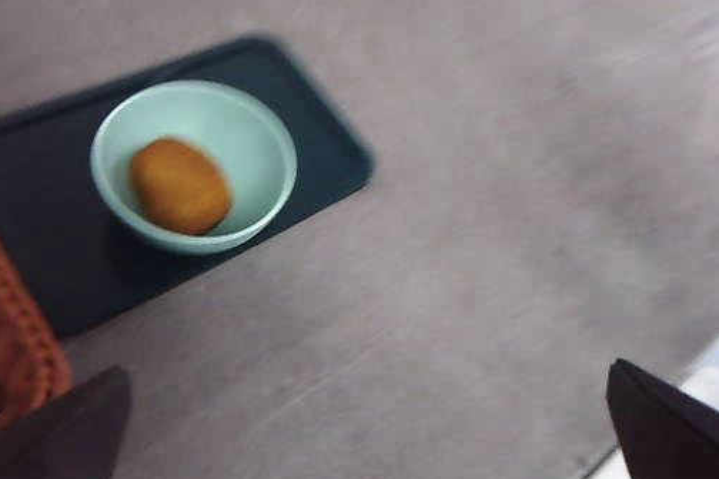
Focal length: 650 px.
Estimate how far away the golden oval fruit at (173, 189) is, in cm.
41.0
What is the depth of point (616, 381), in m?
0.117
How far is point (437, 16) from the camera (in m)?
0.627
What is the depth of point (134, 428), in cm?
37.8
